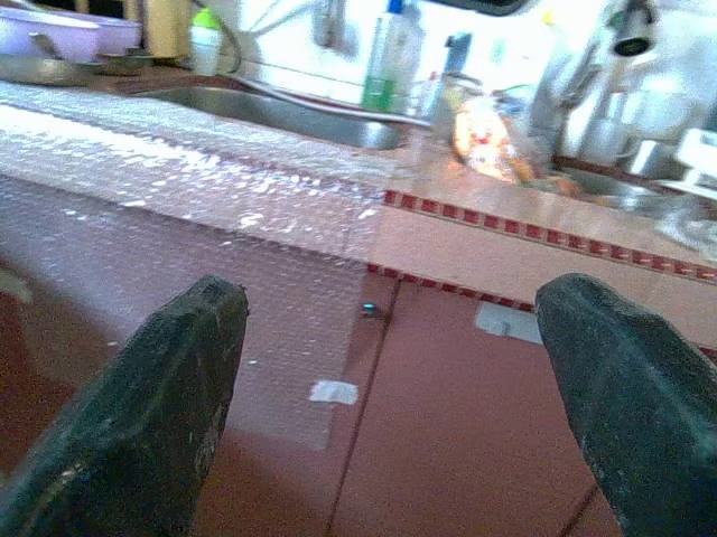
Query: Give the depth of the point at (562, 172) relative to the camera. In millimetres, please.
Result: 819 millimetres.
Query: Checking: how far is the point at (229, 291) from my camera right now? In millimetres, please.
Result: 90 millimetres.
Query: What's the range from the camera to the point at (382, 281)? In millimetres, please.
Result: 487 millimetres.
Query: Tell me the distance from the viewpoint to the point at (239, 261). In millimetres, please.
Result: 456 millimetres.
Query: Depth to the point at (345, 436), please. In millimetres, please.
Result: 603 millimetres.
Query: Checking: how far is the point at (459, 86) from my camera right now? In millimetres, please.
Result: 723 millimetres.
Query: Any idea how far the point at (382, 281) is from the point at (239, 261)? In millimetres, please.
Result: 151 millimetres.
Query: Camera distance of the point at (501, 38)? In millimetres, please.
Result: 793 millimetres.
